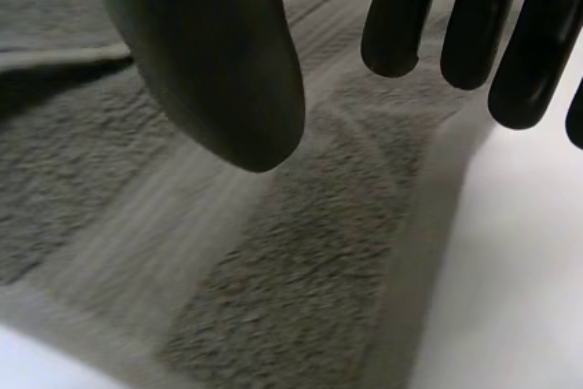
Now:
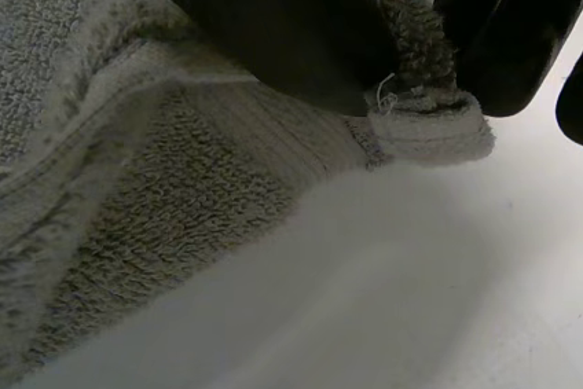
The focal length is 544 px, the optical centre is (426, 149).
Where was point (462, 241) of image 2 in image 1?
out of view
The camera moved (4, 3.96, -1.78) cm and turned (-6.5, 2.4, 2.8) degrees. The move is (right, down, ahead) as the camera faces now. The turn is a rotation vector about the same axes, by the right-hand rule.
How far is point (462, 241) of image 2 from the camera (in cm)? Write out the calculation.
Match in image 1: out of view, so can't triangulate
Depth ≈ 19.7 cm
